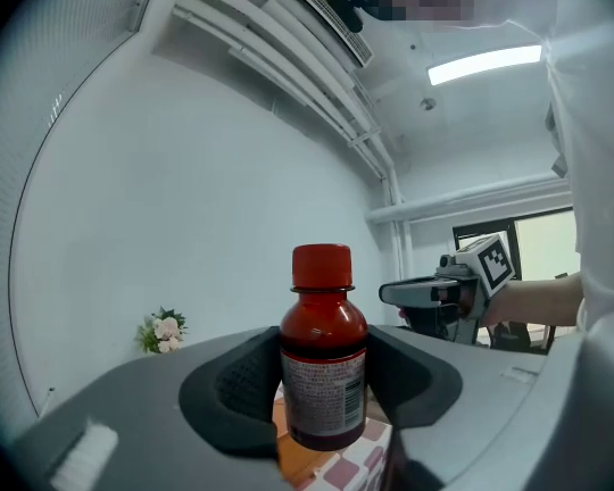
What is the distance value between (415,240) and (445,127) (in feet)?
6.234

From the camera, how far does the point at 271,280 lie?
1105 mm

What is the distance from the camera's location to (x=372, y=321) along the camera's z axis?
2.124 m

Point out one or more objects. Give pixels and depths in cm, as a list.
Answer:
- bottle [323,363]: 7.8 cm

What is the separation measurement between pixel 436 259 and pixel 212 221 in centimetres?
260.9

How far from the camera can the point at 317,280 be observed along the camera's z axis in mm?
91

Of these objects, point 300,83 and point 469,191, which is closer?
point 300,83

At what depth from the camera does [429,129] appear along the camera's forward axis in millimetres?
1949

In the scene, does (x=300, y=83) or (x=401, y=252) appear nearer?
(x=300, y=83)

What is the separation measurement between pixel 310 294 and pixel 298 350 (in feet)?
0.102

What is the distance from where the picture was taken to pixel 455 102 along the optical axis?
1.376 metres

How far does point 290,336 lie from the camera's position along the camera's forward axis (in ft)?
0.293

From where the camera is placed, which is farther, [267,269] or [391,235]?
[391,235]

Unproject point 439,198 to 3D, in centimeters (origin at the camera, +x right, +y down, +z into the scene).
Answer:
(160.9, -58.2, 169.8)

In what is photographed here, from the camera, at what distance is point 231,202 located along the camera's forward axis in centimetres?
96.6

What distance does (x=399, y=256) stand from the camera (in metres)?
2.229

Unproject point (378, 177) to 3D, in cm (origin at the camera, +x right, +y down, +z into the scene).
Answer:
(110.1, -107.1, 243.6)

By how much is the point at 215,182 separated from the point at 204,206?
0.160 metres
